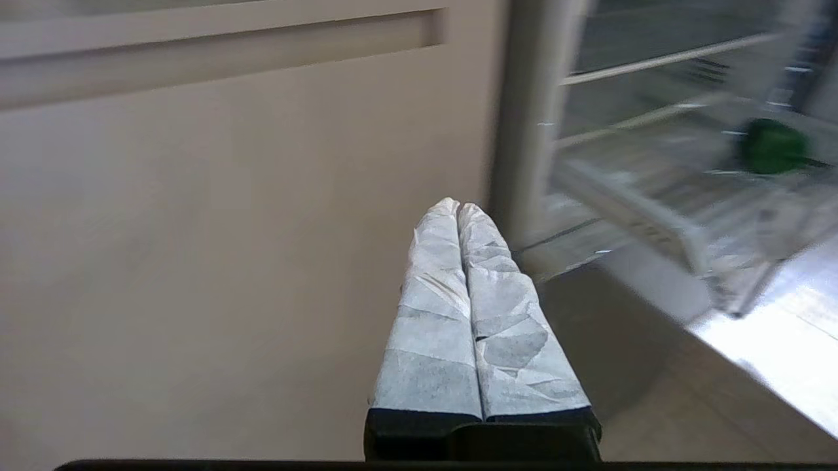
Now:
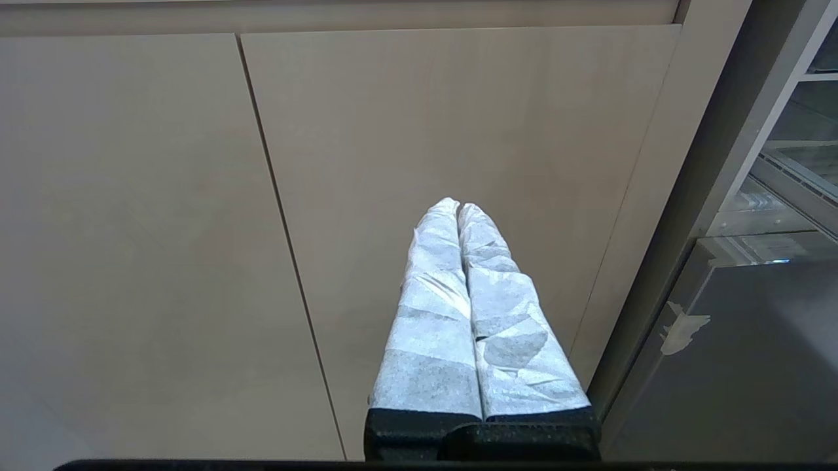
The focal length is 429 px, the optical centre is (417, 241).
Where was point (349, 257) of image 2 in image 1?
[286, 276]
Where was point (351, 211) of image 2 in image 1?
[282, 229]
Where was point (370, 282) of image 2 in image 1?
[311, 300]
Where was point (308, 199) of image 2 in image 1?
[234, 219]
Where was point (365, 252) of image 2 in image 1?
[302, 270]
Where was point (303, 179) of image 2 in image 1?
[226, 199]
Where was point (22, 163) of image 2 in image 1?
out of view
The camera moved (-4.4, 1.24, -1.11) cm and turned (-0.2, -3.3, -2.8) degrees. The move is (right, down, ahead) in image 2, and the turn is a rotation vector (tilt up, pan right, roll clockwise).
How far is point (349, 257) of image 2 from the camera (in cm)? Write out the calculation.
In image 1: (286, 276)
Lens distortion: small
Without the rotation = (286, 276) rotated by (0.2, 3.3, 2.8) degrees = (311, 268)
Shift in x = 311 - 349 = -38 px
Pixels from centre = 311 - 417 = -106 px
Depth = (focal length * move right - pixels from centre * move ahead) / shift = (429 * (-4.4) - (-106) * (-1.11)) / (-38) = (-1887.6 - 117.66) / (-38) = -2005.26 / (-38) = 52.8 cm
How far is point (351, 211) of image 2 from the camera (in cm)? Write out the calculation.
In image 1: (282, 229)
Lens distortion: small
Without the rotation = (282, 229) rotated by (0.2, 3.3, 2.8) degrees = (309, 222)
Shift in x = 309 - 351 = -42 px
Pixels from centre = 309 - 417 = -108 px
Depth = (focal length * move right - pixels from centre * move ahead) / shift = (429 * (-4.4) - (-108) * (-1.11)) / (-42) = (-1887.6 - 119.88) / (-42) = -2007.48 / (-42) = 47.8 cm
